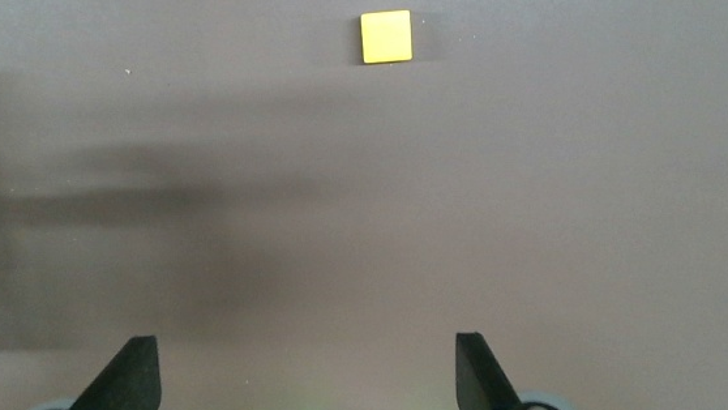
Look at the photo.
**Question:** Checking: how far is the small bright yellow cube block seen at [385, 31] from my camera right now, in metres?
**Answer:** Roughly 0.528 m.

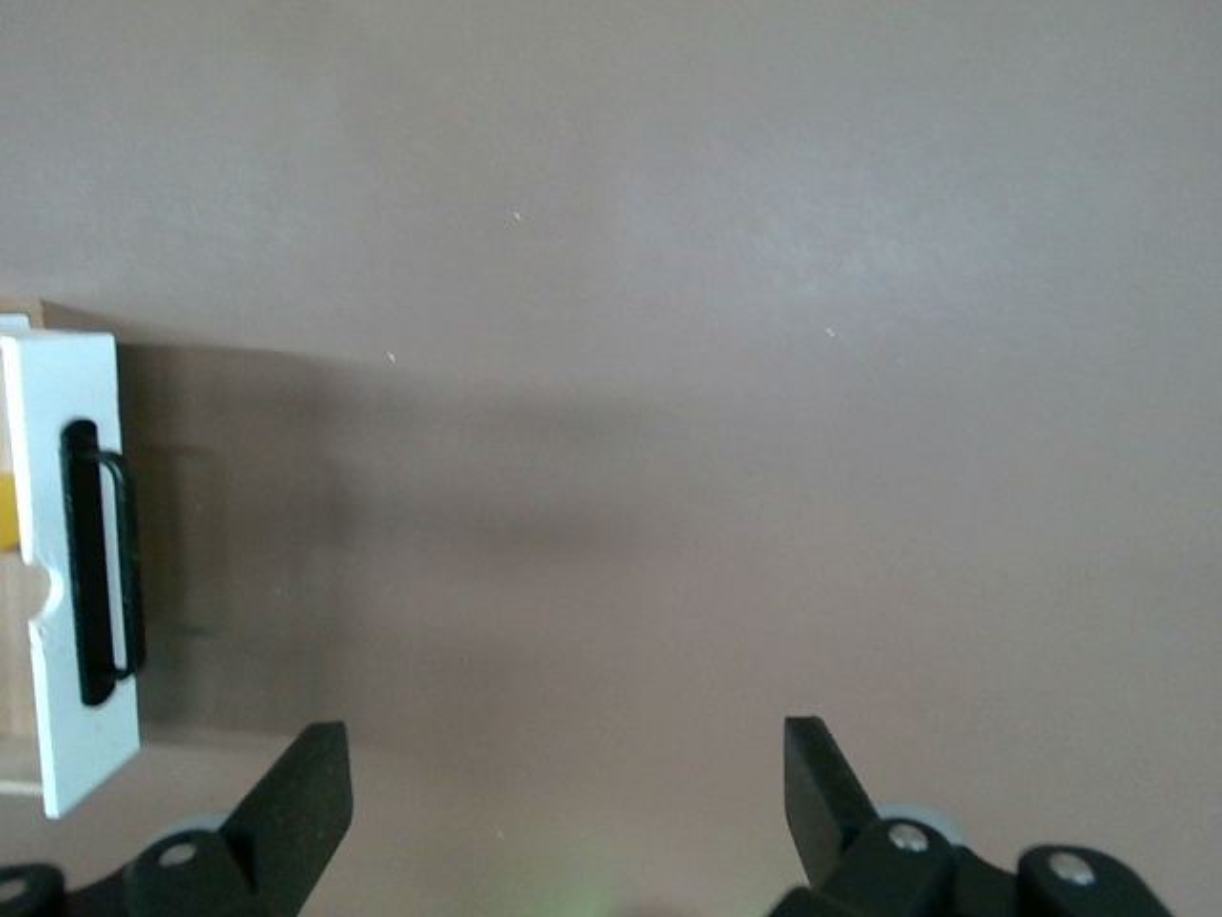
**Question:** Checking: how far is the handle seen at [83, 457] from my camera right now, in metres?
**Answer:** Roughly 0.484 m.

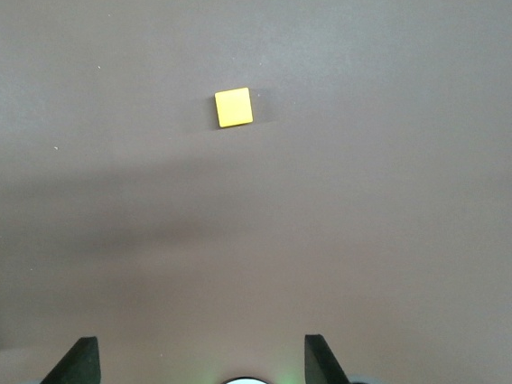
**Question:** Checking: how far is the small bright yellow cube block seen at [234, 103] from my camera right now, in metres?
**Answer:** Roughly 0.524 m.

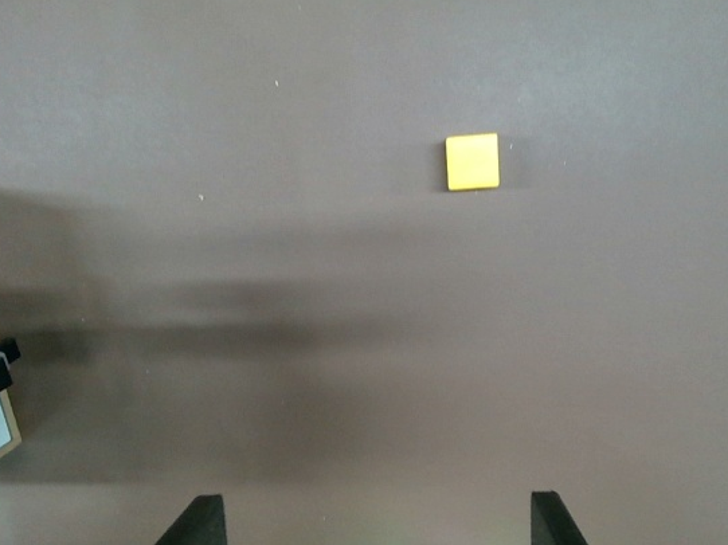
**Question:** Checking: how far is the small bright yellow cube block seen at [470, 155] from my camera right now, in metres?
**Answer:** Roughly 0.516 m.

